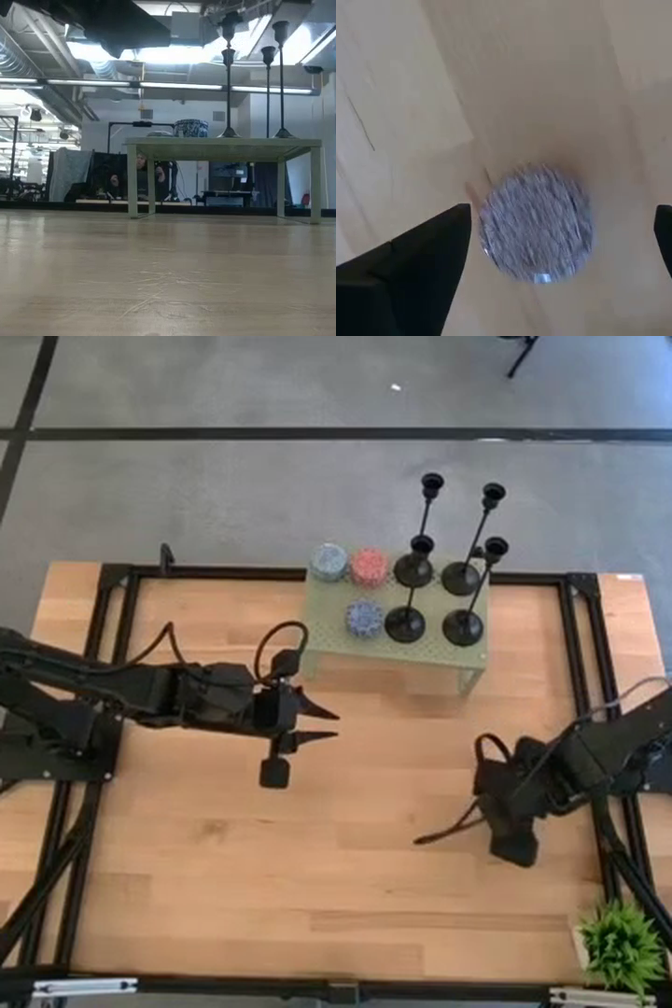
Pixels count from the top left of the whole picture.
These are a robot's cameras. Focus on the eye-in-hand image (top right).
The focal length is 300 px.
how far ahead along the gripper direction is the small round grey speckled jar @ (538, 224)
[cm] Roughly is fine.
4
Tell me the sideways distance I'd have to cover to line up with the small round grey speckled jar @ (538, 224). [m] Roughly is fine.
left: 0.01
